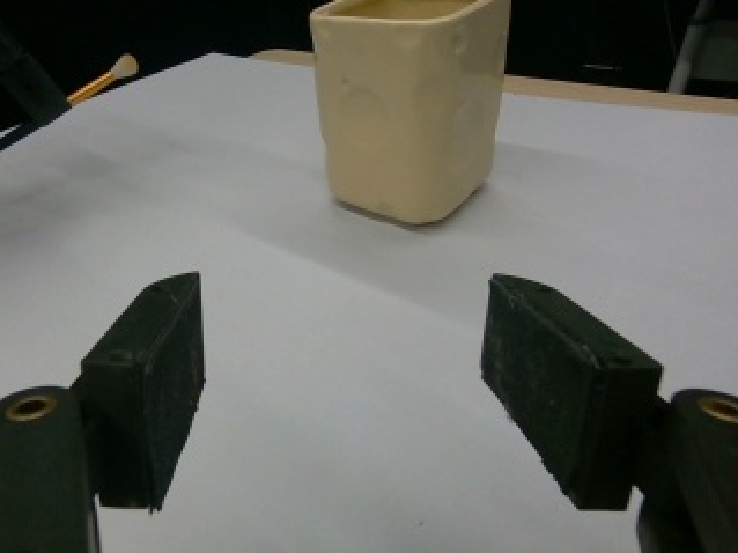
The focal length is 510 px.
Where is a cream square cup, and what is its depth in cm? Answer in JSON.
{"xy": [410, 52], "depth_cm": 22.0}
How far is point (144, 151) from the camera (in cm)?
42.3
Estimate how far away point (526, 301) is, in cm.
8.8
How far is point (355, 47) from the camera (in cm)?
23.7
